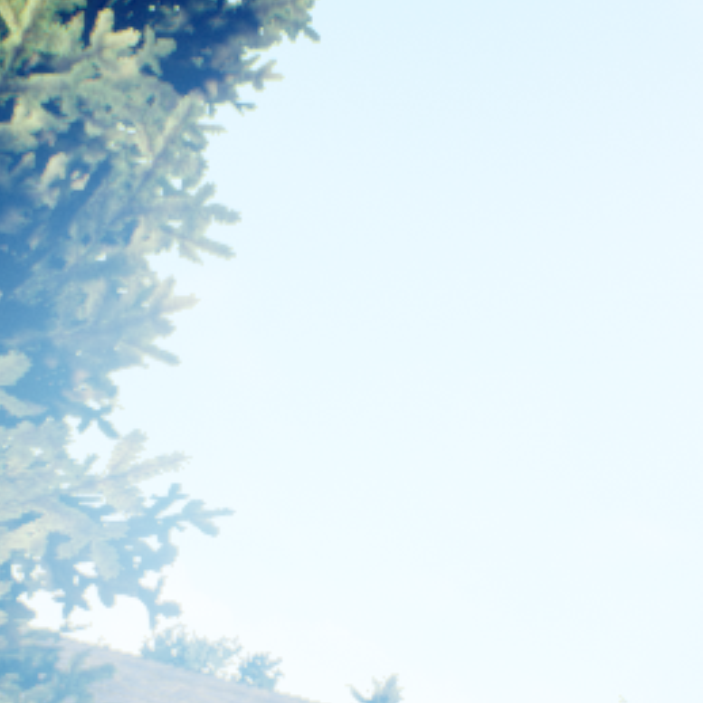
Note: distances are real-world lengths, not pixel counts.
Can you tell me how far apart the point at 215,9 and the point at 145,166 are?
5032mm

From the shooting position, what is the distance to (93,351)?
8.78m

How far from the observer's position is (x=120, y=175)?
8.17 metres

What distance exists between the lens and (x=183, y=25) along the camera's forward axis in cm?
1175

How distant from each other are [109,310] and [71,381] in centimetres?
97

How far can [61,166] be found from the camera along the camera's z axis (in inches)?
324

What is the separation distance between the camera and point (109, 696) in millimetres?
10224

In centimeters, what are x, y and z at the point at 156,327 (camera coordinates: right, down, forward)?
(-193, -16, 866)

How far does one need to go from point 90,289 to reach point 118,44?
2.44m

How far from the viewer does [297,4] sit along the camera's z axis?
38.3 ft

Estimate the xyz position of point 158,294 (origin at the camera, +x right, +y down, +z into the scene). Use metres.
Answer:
(-1.87, -0.47, 8.56)

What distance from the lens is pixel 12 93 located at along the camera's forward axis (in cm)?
785

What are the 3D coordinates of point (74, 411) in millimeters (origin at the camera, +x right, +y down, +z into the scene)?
(-2926, 695, 9111)

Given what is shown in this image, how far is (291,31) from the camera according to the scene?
12.4m

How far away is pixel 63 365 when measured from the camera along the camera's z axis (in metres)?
8.85
